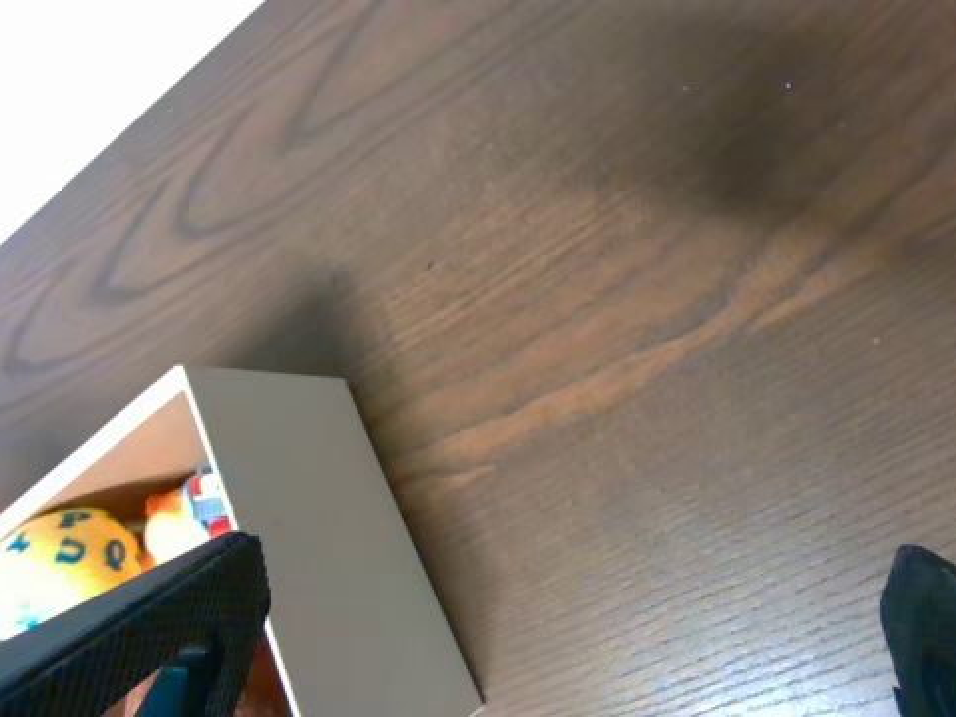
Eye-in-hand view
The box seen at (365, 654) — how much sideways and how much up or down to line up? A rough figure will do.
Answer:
left by 83 mm, then down by 149 mm
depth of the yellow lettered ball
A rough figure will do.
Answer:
294 mm
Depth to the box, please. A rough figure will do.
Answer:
263 mm
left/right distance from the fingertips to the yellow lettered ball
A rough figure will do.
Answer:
left by 232 mm
